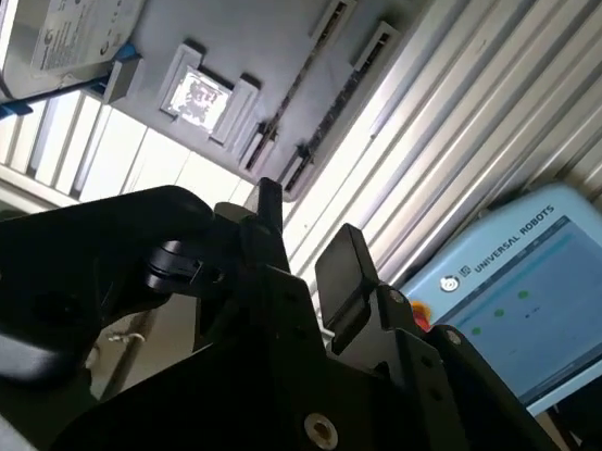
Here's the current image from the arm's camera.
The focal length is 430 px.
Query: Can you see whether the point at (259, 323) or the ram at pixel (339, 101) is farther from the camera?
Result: the ram at pixel (339, 101)
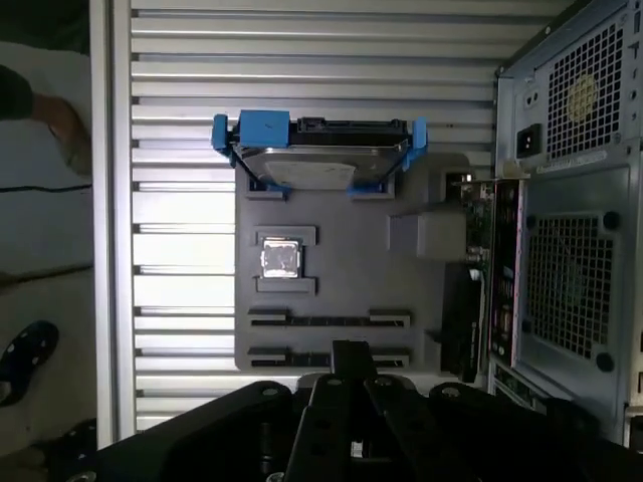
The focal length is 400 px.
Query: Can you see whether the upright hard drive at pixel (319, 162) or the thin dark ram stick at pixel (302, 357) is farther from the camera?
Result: the thin dark ram stick
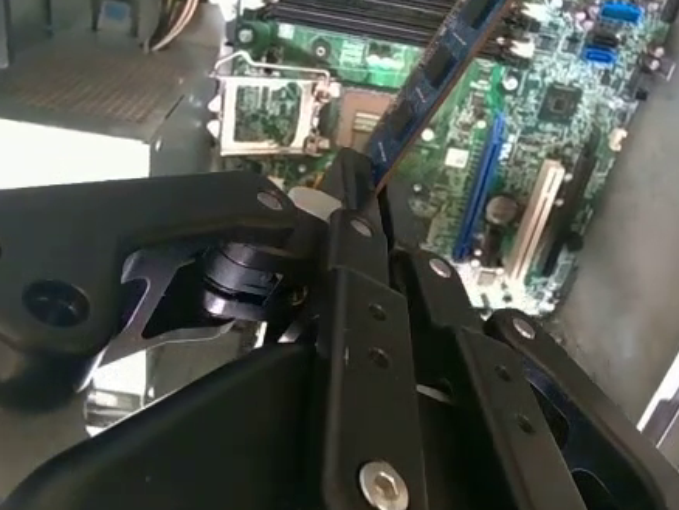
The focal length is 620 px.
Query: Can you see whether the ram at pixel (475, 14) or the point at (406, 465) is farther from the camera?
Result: the ram at pixel (475, 14)
